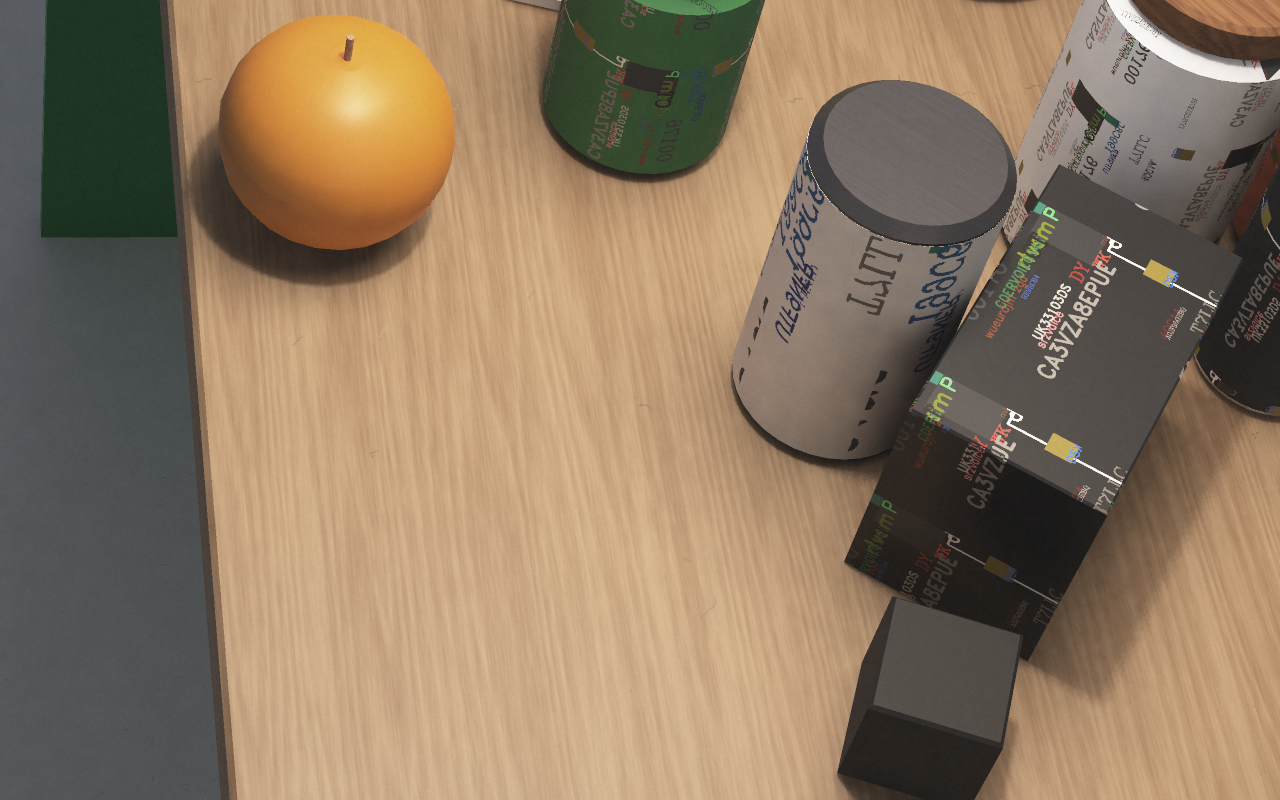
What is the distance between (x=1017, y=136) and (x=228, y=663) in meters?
0.369

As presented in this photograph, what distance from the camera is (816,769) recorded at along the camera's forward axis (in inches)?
35.69

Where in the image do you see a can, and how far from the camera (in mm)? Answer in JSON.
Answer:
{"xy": [871, 266], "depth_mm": 894}

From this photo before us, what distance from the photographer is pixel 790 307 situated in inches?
36.60

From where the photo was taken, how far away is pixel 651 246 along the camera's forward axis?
1.019m

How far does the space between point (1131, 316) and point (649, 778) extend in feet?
0.686

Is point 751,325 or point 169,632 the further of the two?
point 169,632

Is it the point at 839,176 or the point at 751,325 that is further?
the point at 751,325

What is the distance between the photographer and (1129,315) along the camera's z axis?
924mm

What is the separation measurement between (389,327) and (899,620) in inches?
8.02

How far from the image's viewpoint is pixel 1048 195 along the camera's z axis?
948 millimetres

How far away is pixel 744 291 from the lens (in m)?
1.014

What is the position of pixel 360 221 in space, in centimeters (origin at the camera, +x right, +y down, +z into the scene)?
(-9.1, -5.8, 95.5)

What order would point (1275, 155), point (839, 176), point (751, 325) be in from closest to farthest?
point (839, 176) → point (751, 325) → point (1275, 155)

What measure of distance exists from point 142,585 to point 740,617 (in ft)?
3.462

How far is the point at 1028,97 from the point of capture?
43.07 inches

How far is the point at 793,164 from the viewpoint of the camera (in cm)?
105.3

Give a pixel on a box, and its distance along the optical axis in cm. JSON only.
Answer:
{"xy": [1040, 408], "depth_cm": 89.6}

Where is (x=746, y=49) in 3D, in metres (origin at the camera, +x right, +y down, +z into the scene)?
(0.036, -0.119, 1.004)
